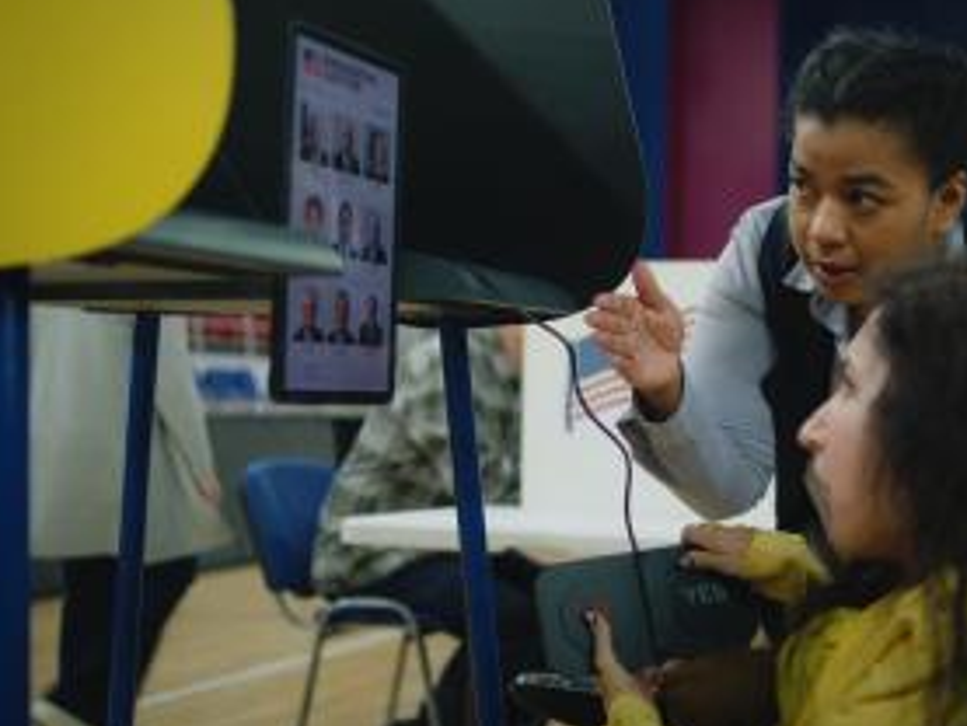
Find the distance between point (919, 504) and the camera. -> 269 centimetres
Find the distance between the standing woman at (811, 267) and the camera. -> 320 centimetres
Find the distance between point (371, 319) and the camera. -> 284 centimetres
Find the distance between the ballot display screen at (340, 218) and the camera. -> 279 centimetres
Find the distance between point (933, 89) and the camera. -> 325 centimetres
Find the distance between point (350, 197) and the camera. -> 281 centimetres
